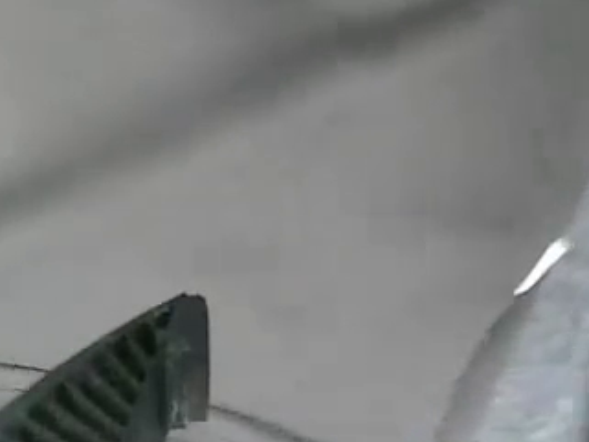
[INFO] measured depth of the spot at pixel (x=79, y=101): 176 millimeters
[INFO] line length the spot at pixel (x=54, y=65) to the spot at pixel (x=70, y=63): 4 millimeters
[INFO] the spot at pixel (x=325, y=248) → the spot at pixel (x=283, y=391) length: 42 millimeters
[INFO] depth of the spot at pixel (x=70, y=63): 175 millimeters
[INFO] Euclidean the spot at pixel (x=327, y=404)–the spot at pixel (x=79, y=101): 99 millimeters
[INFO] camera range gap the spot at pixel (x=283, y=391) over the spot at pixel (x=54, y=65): 39 millimeters
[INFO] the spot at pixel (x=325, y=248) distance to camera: 196 millimeters
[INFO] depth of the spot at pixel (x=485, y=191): 189 millimeters
